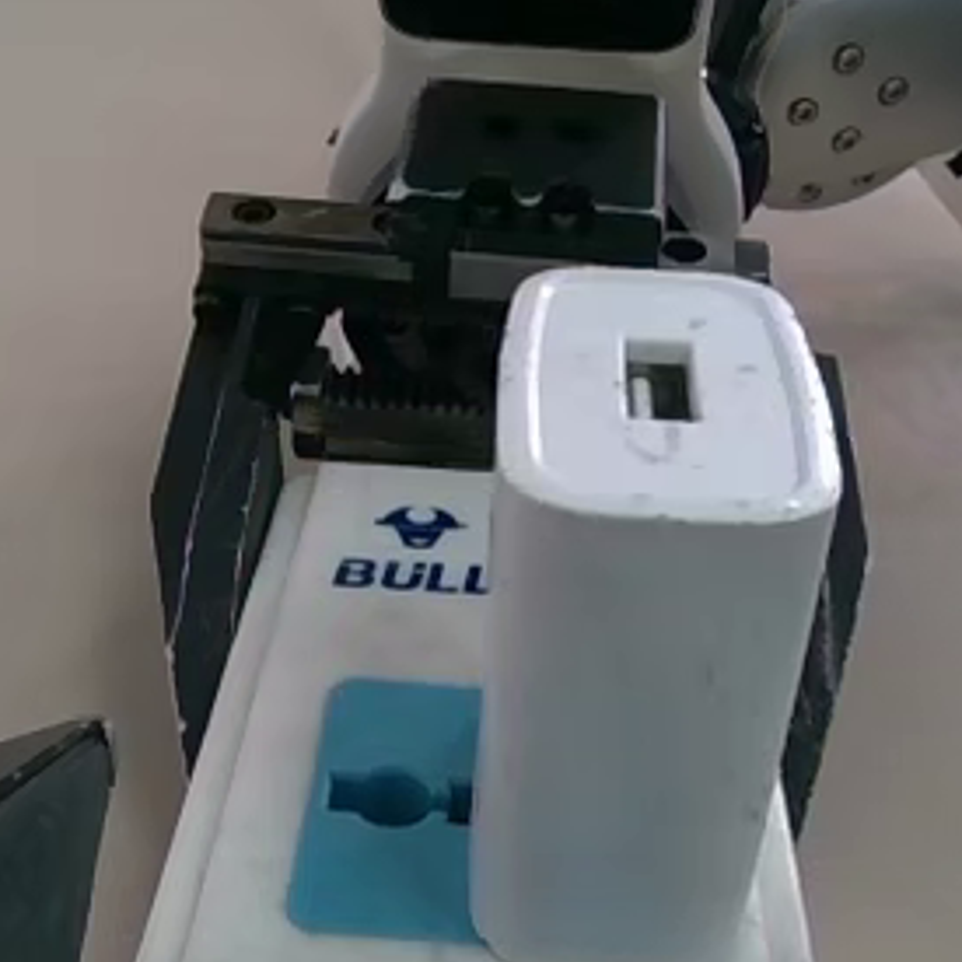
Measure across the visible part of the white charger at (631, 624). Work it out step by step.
True size ≈ 2.2 cm
Opposite edges: (492, 617), (807, 635)
Size in the image = sqrt((807 - 492)^2 + (635 - 617)^2) = 316 px
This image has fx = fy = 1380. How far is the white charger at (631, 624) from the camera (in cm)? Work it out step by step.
Distance = focal length * true size / size in the image = 1380 * 2.2 / 316 = 9.6 cm
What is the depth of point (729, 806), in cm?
10.1
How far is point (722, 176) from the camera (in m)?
0.201
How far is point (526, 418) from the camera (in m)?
0.099
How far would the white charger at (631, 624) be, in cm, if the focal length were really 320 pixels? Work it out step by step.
Distance = focal length * true size / size in the image = 320 * 2.2 / 316 = 2.2 cm
